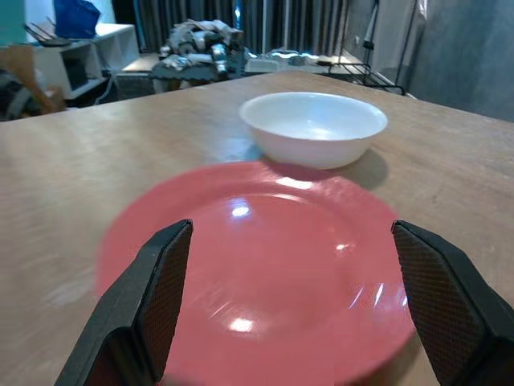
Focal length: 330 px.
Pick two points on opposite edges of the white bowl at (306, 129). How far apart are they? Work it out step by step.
True span ≈ 12.7 cm
Edges: (244, 122), (374, 137)
Span in the image = √((374 - 244)² + (137 - 122)²) = 131 px
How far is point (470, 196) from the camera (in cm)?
30.4
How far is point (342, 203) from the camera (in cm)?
25.9
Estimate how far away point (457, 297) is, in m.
0.072
